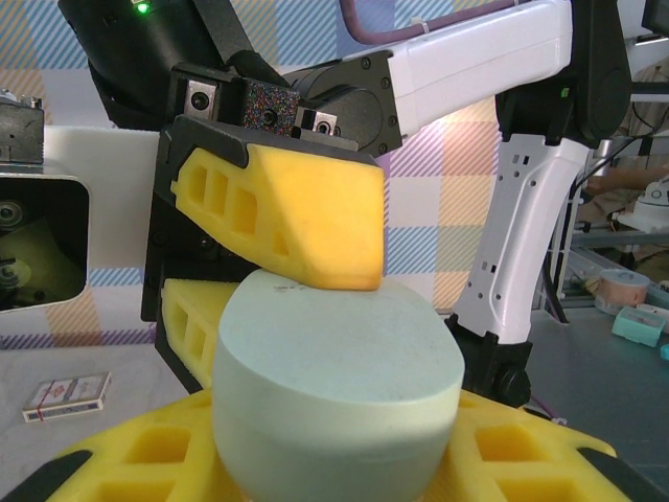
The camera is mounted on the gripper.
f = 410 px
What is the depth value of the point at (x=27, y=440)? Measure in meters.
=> 0.481 metres from the camera.
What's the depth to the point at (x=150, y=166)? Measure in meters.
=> That's 0.140 metres.
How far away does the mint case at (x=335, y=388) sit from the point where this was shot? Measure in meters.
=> The mint case at (x=335, y=388) sits about 0.051 metres away.
